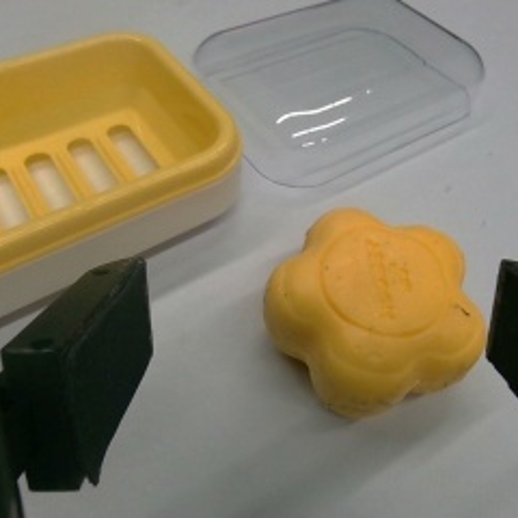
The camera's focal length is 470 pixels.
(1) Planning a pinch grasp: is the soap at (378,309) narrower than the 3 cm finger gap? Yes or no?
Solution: no
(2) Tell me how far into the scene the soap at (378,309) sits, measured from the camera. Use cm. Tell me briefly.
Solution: The soap at (378,309) appears at a camera distance of 12.8 cm.
